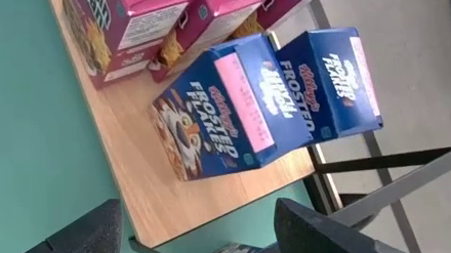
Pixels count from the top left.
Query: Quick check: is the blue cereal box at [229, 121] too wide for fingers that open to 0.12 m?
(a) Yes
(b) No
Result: (b)
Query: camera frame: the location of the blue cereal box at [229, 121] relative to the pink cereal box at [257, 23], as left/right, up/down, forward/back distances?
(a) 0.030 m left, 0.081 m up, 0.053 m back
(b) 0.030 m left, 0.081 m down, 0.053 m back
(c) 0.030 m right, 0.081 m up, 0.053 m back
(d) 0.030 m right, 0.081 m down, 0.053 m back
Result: (b)
